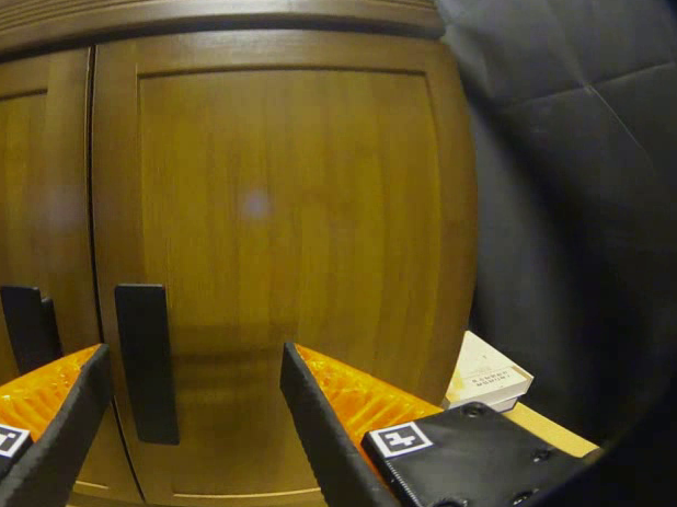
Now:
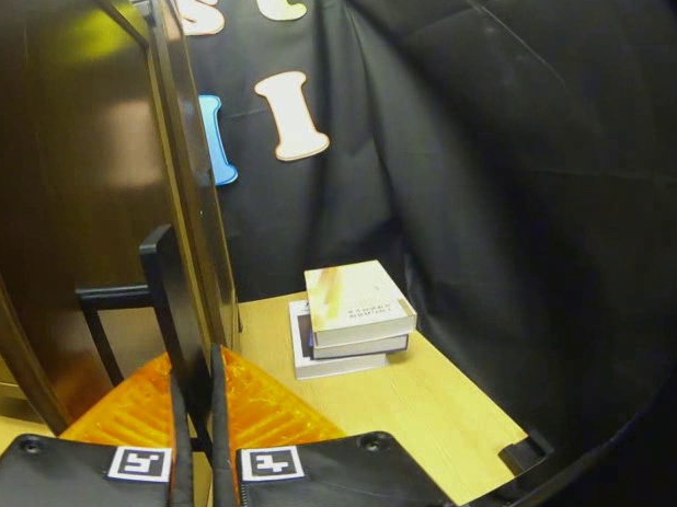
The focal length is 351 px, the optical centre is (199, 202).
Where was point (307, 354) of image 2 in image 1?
hidden
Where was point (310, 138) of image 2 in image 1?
hidden
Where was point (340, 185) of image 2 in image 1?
hidden
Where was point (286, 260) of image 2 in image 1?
hidden
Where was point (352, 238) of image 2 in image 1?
hidden
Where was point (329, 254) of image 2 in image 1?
hidden
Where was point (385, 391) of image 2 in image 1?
hidden
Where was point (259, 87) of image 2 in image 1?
hidden
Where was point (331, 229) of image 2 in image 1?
hidden
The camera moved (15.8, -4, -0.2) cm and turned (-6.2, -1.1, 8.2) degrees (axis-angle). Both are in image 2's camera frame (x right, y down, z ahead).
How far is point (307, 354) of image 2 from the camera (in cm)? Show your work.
Match in image 1: hidden, so can't triangulate
Depth ≈ 53.0 cm
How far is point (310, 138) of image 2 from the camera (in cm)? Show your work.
Match in image 1: hidden, so can't triangulate
Depth ≈ 104.6 cm
